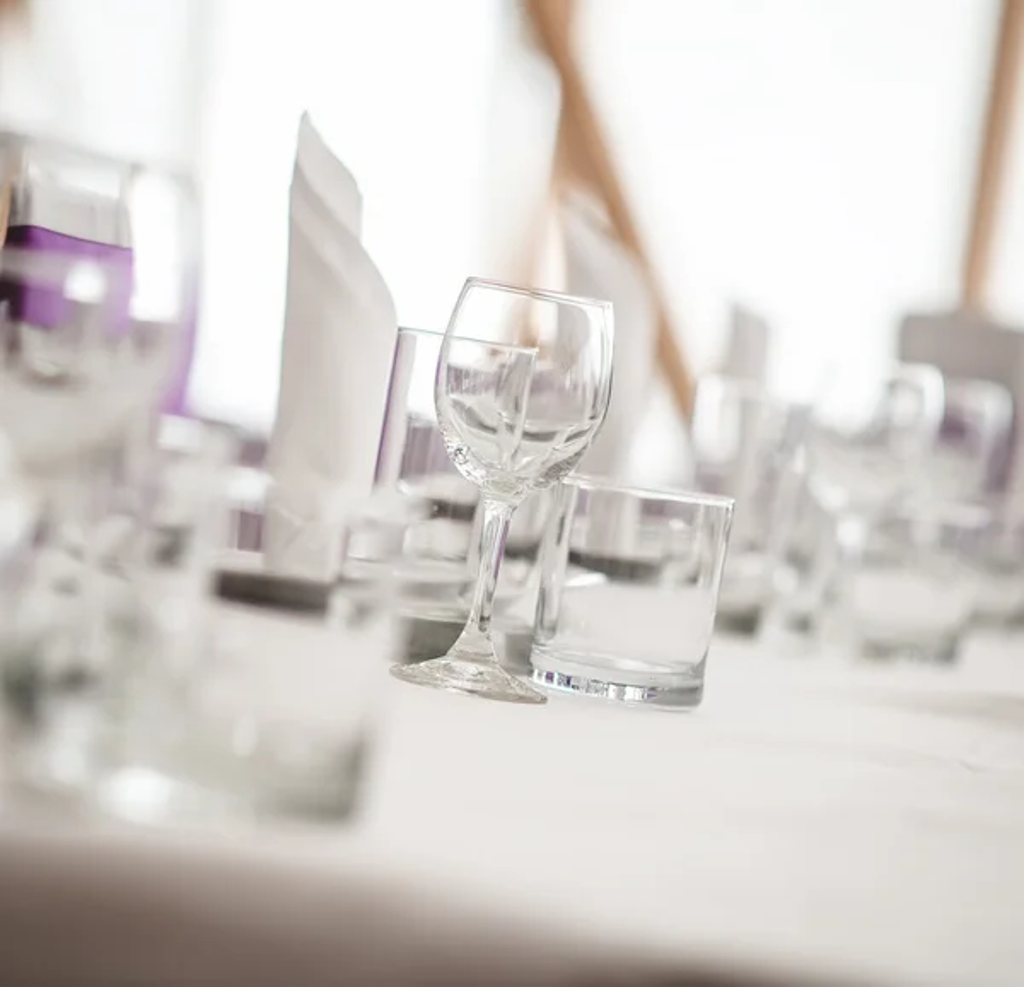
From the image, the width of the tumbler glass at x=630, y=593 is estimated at 72 millimeters.
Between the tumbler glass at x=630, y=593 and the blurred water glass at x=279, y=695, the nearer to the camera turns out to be the blurred water glass.
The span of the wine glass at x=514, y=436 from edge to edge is 58 millimeters.
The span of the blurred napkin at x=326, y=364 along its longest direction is 191 millimeters.
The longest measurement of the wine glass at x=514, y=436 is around 156 millimeters.
